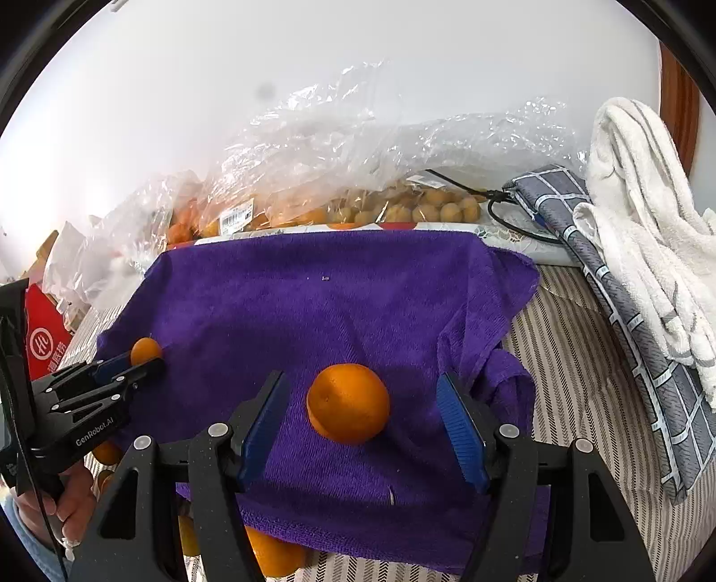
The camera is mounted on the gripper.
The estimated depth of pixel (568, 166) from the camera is 15 cm.
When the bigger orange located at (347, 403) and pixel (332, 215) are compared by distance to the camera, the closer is the bigger orange located at (347, 403).
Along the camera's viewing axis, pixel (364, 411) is 12 cm out.
